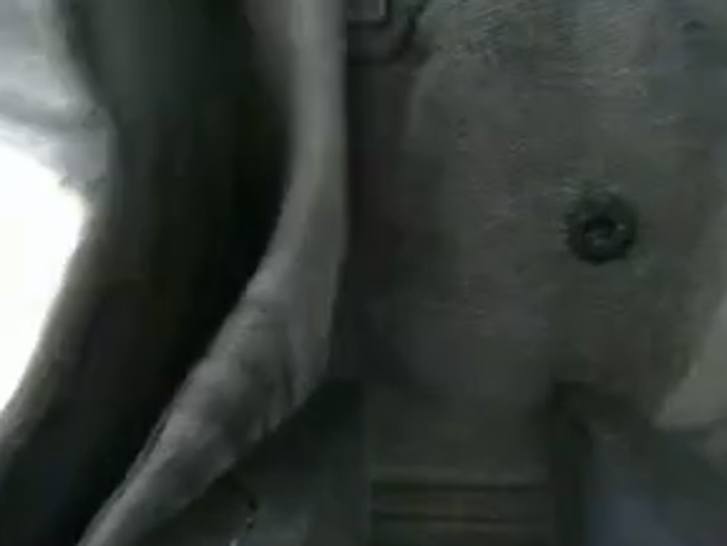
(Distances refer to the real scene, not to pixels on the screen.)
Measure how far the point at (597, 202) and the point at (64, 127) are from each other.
7 cm
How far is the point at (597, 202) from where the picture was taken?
10 cm
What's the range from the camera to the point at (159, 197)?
11 cm
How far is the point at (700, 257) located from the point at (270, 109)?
6 cm
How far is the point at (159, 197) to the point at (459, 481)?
6 cm
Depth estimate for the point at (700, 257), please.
10 cm
